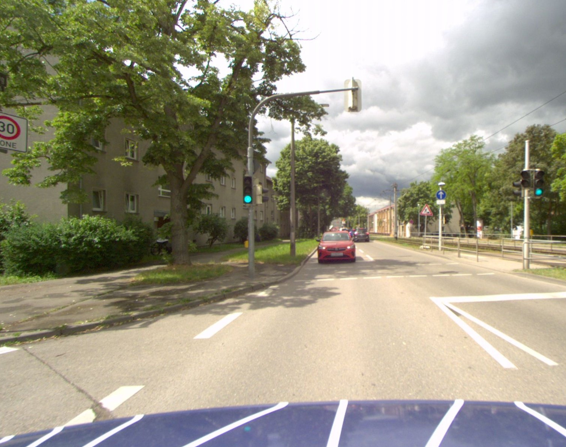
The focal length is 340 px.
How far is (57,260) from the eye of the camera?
12744mm

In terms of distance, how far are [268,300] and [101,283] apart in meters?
6.01

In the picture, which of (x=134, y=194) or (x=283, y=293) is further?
(x=134, y=194)

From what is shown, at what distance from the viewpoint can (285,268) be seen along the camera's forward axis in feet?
46.4

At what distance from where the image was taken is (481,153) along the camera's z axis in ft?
147

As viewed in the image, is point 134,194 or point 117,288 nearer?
point 117,288

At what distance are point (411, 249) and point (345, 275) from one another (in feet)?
39.0

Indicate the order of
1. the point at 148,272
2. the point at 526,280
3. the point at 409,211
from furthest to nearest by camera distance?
the point at 409,211, the point at 148,272, the point at 526,280

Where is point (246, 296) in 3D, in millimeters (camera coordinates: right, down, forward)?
(-824, 1843, 8845)

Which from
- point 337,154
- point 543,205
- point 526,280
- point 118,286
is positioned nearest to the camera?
point 526,280

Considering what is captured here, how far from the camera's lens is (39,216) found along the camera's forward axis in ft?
51.7

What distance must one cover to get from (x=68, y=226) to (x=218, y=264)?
5450 mm

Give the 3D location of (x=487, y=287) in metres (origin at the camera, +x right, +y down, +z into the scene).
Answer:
(5.04, 1.57, 7.55)

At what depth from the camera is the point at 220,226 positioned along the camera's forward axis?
23793 mm

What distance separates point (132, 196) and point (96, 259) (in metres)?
6.11

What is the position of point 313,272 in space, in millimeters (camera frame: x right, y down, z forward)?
(1253, 1875, 12816)

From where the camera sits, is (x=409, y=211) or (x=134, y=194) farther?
(x=409, y=211)

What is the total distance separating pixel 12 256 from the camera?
42.4 feet

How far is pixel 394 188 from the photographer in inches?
1868

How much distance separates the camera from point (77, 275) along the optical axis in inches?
535

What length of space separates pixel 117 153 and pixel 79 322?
13.0 m

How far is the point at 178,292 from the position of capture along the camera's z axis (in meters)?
9.23

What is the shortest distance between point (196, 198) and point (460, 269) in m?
9.45
